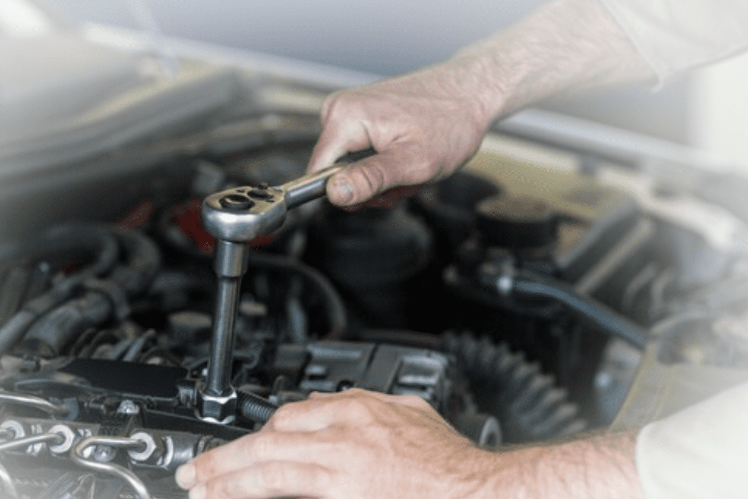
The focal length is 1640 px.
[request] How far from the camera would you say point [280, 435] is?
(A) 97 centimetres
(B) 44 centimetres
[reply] A
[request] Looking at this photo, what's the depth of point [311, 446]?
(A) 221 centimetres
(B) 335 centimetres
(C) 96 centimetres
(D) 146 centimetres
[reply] C
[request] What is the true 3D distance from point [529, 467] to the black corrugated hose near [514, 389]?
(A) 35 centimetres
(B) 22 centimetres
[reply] A
